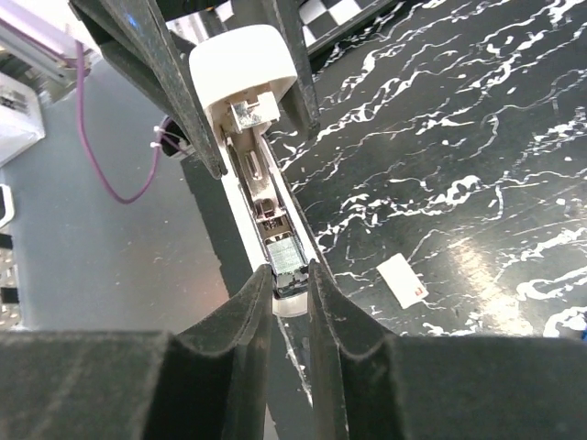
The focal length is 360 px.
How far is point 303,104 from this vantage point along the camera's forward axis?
119 mm

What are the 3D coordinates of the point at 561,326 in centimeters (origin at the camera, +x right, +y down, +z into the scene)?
(26.5, 10.2, 35.2)

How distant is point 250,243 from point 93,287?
1.750 ft

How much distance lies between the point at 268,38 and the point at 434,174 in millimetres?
376

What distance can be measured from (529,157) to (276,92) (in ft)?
1.307

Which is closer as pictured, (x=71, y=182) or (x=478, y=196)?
(x=478, y=196)

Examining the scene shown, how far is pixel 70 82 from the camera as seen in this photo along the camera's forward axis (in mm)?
711

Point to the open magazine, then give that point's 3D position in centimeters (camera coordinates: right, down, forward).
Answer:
[260, 197], at (-1.4, -1.1, 15.0)

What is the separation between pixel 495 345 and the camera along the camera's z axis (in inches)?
1.30

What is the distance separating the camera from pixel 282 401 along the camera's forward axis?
428 mm

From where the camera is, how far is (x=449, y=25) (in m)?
0.467

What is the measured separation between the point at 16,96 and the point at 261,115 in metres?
0.805

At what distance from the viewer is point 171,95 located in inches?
4.24

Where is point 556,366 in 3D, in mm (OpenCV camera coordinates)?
(23, 13, 32)

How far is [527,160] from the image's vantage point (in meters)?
0.398

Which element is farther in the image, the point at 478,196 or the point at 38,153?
the point at 38,153

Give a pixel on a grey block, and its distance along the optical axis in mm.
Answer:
(286,258), 144 mm

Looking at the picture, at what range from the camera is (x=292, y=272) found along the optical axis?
0.465ft

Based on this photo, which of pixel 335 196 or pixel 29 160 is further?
pixel 29 160
